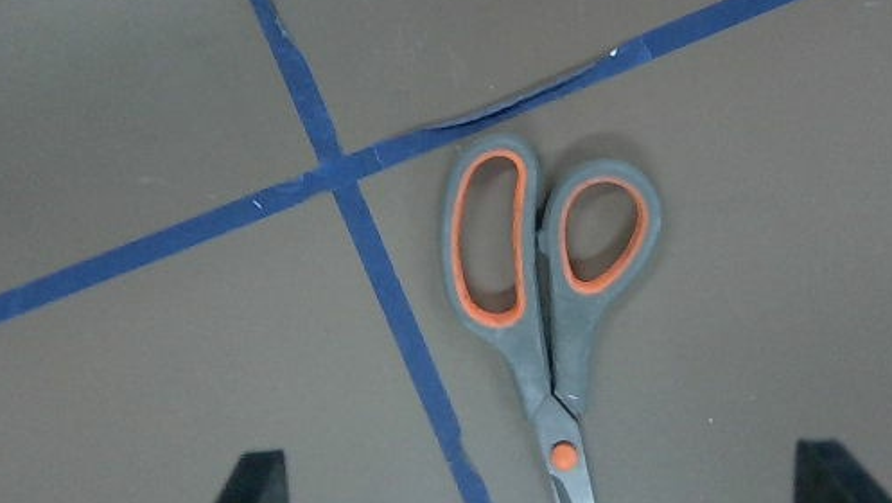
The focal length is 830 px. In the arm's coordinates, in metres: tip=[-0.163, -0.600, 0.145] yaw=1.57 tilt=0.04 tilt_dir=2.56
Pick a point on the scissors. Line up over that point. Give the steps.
Scissors: at (544, 335)
Spot straight below the gripper: (500, 293)
Error right in the picture ≈ 0.016 m
Error up in the picture ≈ -0.015 m
Picture right, in the arm's axes = (cos(yaw), sin(yaw)) = (cos(1.57), sin(1.57)) = (0.001, 1.000)
Picture up, in the arm's axes = (-sin(yaw), cos(yaw)) = (-1.000, 0.001)
Move = error right × picture right + error up × picture up = 0.016 × (0.001, 1.000) + (-0.015) × (-1.000, 0.001) = (0.015, 0.016) m
New position = tip + move = (-0.163, -0.600) + (0.015, 0.016) = (-0.148, -0.584) m
Length of the move = √(0.015² + 0.016²) = 0.022 m
Lined up already (within 0.02 m)? 0.022 ≥ 0.02, so no
